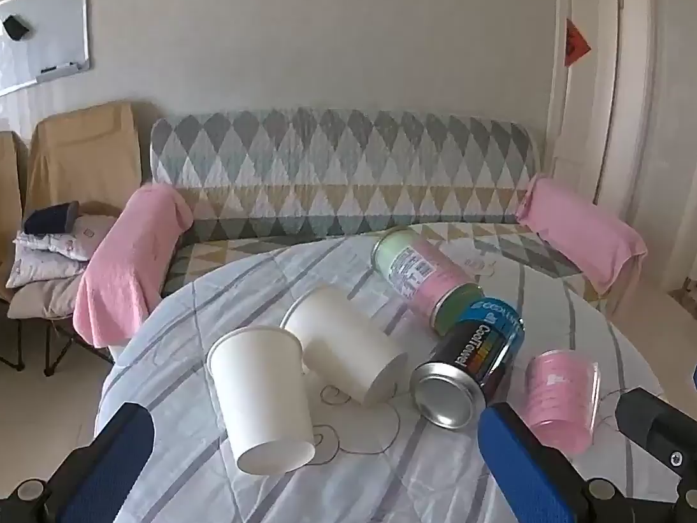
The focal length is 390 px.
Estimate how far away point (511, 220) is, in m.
1.51
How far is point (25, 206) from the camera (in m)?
1.26
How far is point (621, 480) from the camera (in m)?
0.21
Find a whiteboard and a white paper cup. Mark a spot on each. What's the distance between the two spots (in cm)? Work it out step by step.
Whiteboard: at (54, 9), depth ~ 97.4 cm
White paper cup: at (252, 366), depth ~ 25.6 cm
Difference across the image ~ 150.4 cm
Depth difference = 97.4 - 25.6 = 71.8 cm
Total distance = sqrt(difference across the image**2 + depth difference**2) = sqrt(150.4**2 + 71.8**2) = 166.7 cm
